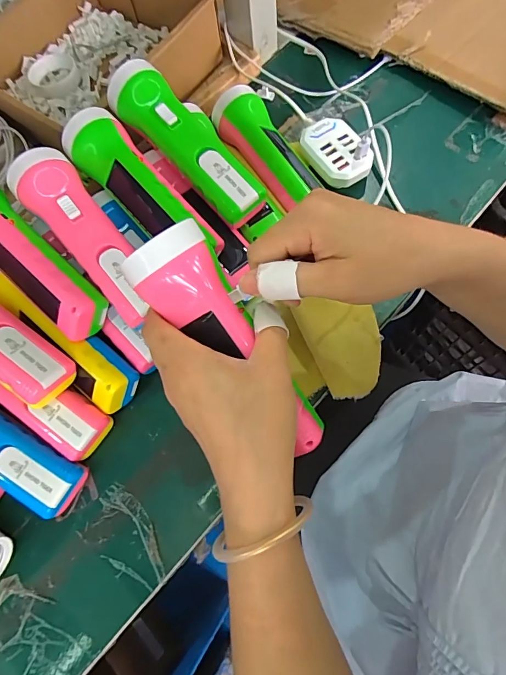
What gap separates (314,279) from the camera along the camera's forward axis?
21.3 cm

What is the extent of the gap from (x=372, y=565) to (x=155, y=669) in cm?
67.3

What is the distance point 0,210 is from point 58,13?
1.109 feet

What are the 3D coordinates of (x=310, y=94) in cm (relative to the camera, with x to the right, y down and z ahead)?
(6.3, -26.7, 43.7)

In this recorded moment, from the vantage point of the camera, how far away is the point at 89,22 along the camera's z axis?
0.479 meters

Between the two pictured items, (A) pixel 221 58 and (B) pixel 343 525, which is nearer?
(B) pixel 343 525

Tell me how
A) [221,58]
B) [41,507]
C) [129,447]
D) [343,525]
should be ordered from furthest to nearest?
1. [221,58]
2. [343,525]
3. [129,447]
4. [41,507]

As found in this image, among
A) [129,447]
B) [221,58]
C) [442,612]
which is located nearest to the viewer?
[442,612]

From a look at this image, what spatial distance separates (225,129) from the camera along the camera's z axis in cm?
39.3

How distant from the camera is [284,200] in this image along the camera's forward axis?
36.9cm

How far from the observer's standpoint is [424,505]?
1.163 ft

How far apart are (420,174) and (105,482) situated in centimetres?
40.9

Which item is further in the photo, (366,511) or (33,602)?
(366,511)

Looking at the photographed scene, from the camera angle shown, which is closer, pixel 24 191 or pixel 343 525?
pixel 24 191

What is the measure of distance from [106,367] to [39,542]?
0.146 meters

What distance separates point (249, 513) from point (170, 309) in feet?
0.393

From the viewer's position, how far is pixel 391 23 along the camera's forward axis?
1.468 feet

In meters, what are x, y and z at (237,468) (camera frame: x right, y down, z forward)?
(-0.008, 0.067, 0.204)

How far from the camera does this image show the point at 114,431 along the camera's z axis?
336mm

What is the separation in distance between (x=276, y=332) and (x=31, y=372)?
183 mm

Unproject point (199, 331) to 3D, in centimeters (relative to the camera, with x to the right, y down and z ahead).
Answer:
(-3.2, -0.3, 23.6)

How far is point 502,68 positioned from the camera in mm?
426

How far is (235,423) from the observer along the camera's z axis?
0.204m
